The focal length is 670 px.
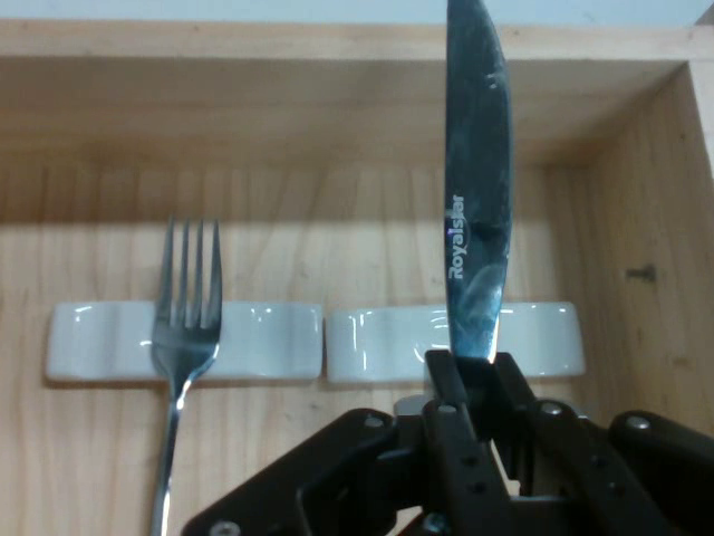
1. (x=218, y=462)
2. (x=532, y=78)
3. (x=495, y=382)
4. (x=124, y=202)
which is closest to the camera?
(x=495, y=382)

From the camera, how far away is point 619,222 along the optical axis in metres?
0.310

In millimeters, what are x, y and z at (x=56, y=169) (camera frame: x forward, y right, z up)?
(324, -143, 47)

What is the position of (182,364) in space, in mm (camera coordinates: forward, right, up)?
(289, -75, -42)

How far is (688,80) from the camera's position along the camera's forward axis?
25.9cm

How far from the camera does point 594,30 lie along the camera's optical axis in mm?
263

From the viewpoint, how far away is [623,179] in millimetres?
306

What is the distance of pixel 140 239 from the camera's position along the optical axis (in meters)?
0.317

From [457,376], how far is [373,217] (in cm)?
17.8

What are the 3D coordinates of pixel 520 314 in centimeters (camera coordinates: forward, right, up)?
(31.0, 7.4, -2.2)

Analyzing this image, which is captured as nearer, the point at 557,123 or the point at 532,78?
the point at 532,78

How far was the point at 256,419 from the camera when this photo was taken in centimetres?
29.5

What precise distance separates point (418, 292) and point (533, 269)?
0.057 metres

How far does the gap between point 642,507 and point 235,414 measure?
0.728 feet

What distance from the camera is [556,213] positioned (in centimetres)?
33.5

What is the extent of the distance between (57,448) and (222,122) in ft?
0.506

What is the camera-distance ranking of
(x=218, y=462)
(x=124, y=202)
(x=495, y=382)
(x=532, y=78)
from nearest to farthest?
(x=495, y=382)
(x=532, y=78)
(x=218, y=462)
(x=124, y=202)

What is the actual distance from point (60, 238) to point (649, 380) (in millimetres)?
268

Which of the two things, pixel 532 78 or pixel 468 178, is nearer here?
pixel 468 178

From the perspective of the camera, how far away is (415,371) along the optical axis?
0.980 feet

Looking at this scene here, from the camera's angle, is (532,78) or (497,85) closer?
(497,85)

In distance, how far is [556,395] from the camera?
0.307 metres
